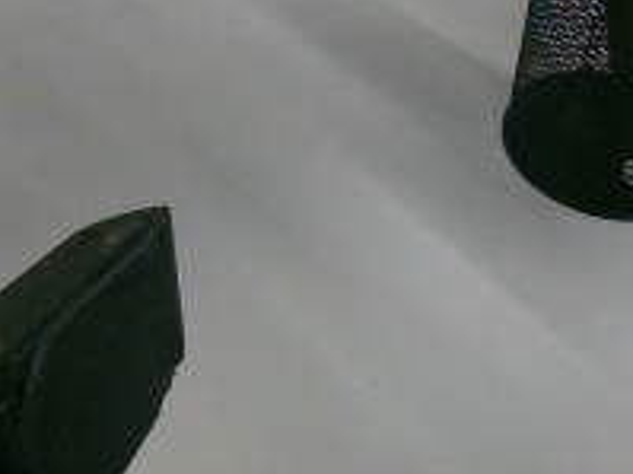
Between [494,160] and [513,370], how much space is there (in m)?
0.09

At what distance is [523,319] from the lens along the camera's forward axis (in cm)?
21.3

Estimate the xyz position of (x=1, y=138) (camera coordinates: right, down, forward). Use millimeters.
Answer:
(-117, -38, 277)

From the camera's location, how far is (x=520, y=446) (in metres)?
0.19

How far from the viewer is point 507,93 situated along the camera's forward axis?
285 millimetres

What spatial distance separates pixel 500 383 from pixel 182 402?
90 millimetres

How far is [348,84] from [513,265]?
0.368ft

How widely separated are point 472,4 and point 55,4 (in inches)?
7.78

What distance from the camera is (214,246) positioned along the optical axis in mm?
239

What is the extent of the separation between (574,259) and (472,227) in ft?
0.12

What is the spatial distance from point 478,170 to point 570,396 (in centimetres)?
9.4

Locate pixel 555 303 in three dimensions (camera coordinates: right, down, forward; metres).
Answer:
(0.077, 0.022, 0.216)

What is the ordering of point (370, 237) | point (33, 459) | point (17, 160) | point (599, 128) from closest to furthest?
point (33, 459), point (599, 128), point (370, 237), point (17, 160)

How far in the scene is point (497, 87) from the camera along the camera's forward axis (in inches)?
11.29

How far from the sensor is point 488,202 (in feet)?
0.81

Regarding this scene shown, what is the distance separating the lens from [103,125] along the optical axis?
11.04 inches

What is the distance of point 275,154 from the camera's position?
10.48 inches

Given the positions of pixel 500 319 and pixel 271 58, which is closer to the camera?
pixel 500 319

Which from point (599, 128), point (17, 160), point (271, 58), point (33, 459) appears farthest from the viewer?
point (271, 58)

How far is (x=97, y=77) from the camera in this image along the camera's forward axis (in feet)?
0.98

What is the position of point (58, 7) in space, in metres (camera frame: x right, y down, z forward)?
(-0.118, -0.107, 0.335)

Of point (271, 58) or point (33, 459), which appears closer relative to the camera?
point (33, 459)
